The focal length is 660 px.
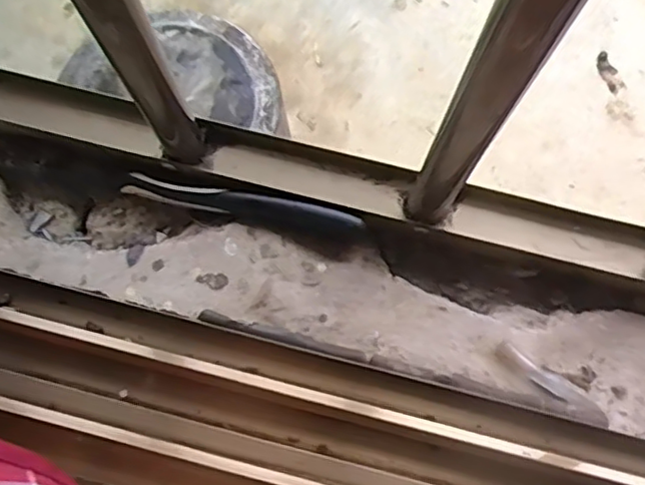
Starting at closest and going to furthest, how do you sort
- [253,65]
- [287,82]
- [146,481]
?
1. [146,481]
2. [253,65]
3. [287,82]

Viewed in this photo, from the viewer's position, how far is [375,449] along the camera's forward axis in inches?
10.93

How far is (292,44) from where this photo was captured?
1434 millimetres

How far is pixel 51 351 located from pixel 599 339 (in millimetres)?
245

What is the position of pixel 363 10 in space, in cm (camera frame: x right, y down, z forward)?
(9.2, -52.3, 148.7)

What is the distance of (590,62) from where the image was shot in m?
1.43

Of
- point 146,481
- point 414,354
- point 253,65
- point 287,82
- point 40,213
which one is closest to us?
point 146,481

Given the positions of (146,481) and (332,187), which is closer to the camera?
(146,481)

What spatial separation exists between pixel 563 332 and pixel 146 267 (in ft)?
0.66

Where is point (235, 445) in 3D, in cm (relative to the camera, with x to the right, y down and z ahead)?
(-3.5, 8.3, 26.9)

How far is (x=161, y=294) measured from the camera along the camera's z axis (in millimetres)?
311

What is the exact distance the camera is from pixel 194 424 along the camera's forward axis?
27.2 centimetres

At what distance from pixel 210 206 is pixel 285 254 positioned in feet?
0.14

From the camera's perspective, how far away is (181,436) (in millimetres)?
267

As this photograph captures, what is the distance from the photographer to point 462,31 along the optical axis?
1432mm

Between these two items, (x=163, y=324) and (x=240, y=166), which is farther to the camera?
(x=240, y=166)

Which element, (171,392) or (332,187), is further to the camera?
(332,187)

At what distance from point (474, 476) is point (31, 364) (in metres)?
0.19

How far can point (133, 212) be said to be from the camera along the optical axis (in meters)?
0.33

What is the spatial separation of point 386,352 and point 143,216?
0.453 feet

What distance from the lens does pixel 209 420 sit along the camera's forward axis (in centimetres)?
27.8

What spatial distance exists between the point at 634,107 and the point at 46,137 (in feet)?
4.62

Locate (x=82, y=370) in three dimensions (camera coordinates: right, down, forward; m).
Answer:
(-0.102, 0.054, 0.279)
